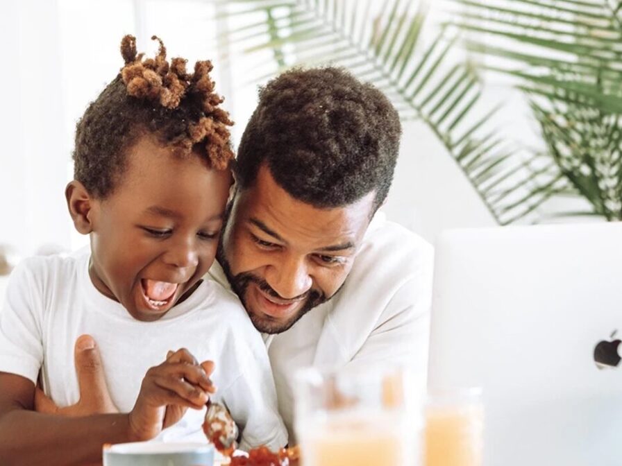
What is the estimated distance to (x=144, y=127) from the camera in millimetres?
1372

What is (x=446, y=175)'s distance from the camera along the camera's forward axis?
3333 mm

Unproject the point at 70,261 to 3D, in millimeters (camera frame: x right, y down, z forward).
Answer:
(-377, 44, 1601)

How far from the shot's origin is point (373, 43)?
2562 millimetres

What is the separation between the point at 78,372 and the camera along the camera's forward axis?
1.44 m

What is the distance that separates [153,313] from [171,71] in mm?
340

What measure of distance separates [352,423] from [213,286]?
811 millimetres

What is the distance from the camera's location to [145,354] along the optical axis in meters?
1.47

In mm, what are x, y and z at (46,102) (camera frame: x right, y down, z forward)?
(-713, -353, 2757)

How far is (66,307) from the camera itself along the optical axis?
1.51 meters

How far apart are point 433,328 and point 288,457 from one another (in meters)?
0.20

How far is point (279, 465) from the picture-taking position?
1006mm

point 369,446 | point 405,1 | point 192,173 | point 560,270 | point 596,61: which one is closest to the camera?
point 369,446

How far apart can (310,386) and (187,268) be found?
670mm

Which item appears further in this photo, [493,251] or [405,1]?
[405,1]

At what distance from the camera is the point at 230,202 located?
4.95 feet

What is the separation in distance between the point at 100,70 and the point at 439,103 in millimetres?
1002

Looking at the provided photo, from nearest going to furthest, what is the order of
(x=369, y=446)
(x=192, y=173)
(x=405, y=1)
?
(x=369, y=446), (x=192, y=173), (x=405, y=1)

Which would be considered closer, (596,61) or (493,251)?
(493,251)

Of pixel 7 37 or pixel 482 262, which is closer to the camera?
pixel 482 262

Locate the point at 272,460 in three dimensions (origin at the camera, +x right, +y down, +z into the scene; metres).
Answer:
(-0.04, 0.22, 1.01)

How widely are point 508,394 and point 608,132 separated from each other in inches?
66.7

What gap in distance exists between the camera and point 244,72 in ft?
9.53
